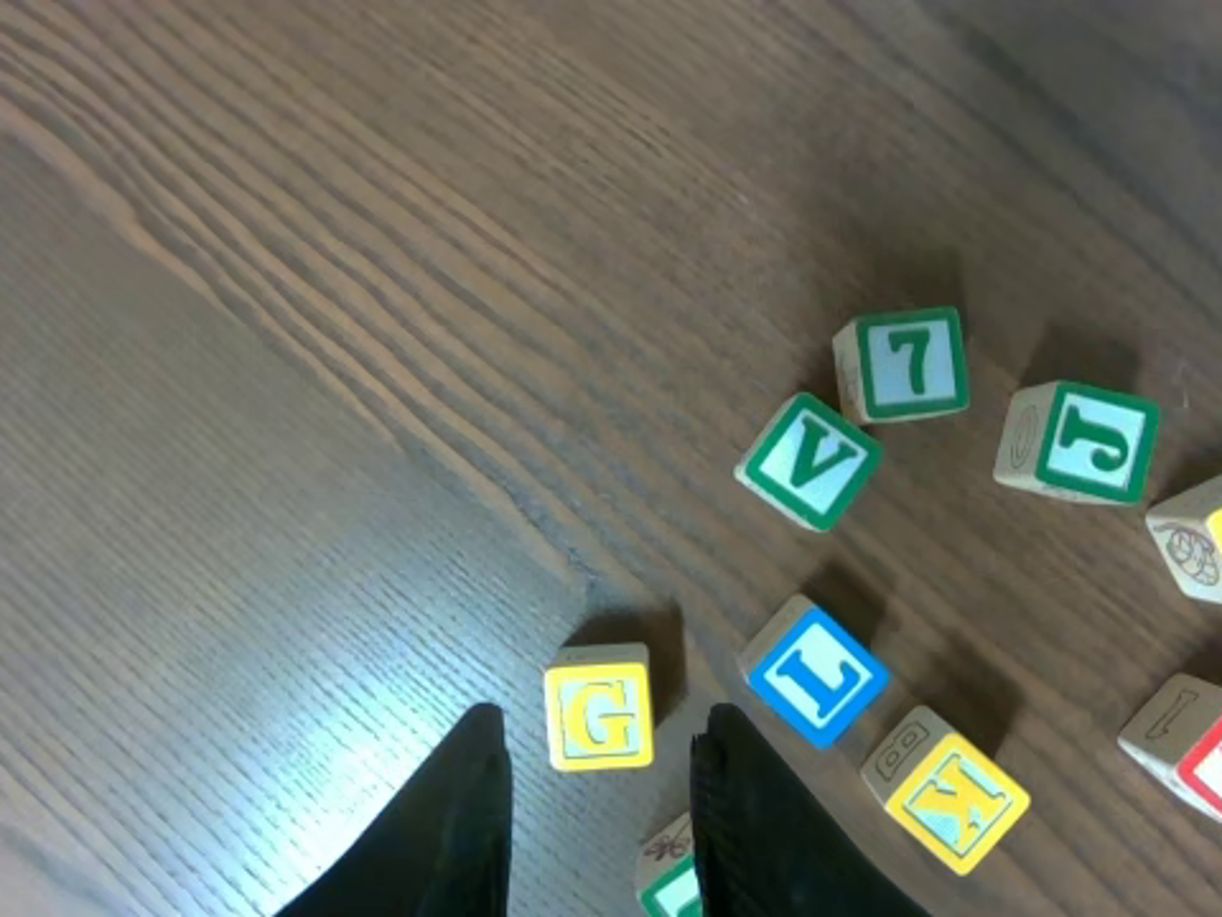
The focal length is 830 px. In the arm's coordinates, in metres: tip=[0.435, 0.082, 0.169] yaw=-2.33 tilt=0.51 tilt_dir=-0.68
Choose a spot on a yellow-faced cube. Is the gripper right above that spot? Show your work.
Yellow-faced cube: pixel (596, 678)
Spot straight below the gripper: (615, 591)
Offset right in the picture: about -0.004 m
Offset up in the picture: about -0.022 m
Picture right, in the arm's axes = (cos(yaw), sin(yaw)) = (cos(-2.33), sin(-2.33)) = (-0.688, -0.725)
Picture up, in the arm's axes = (-sin(yaw), cos(yaw)) = (0.725, -0.688)
Move = offset right * picture right + offset up * picture up = -0.004 * (-0.688, -0.725) + (-0.022) * (0.725, -0.688) = (-0.013, 0.018) m
Target = tip + move = (0.435, 0.082) + (-0.013, 0.018) = (0.422, 0.100) m
Length of the move = sqrt((-0.013)^2 + 0.018^2) = 0.022 m
Lined up (within 0.02 m)? 0.022 >= 0.02, so no
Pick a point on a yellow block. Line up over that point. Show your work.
Yellow block: pixel (958, 803)
Spot straight below the gripper: (615, 591)
Offset right in the picture: about 0.098 m
Offset up in the picture: about -0.055 m
Picture right, in the arm's axes = (cos(yaw), sin(yaw)) = (cos(-2.33), sin(-2.33)) = (-0.688, -0.725)
Picture up, in the arm's axes = (-sin(yaw), cos(yaw)) = (0.725, -0.688)
Move = offset right * picture right + offset up * picture up = 0.098 * (-0.688, -0.725) + (-0.055) * (0.725, -0.688) = (-0.107, -0.033) m
Target = tip + move = (0.435, 0.082) + (-0.107, -0.033) = (0.328, 0.049) m
Length of the move = sqrt((-0.107)^2 + (-0.033)^2) = 0.112 m
Lined up to begin with (within 0.02 m)? 0.112 >= 0.02, so no
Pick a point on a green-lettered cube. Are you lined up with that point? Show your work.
Green-lettered cube: pixel (805, 469)
Spot straight below the gripper: (615, 591)
Offset right in the picture: about 0.055 m
Offset up in the picture: about 0.040 m
Picture right, in the arm's axes = (cos(yaw), sin(yaw)) = (cos(-2.33), sin(-2.33)) = (-0.688, -0.725)
Picture up, in the arm's axes = (-sin(yaw), cos(yaw)) = (0.725, -0.688)
Move = offset right * picture right + offset up * picture up = 0.055 * (-0.688, -0.725) + 0.040 * (0.725, -0.688) = (-0.009, -0.067) m
Target = tip + move = (0.435, 0.082) + (-0.009, -0.067) = (0.426, 0.015) m
Length of the move = sqrt((-0.009)^2 + (-0.067)^2) = 0.068 m
Lined up (within 0.02 m)? 0.068 >= 0.02, so no
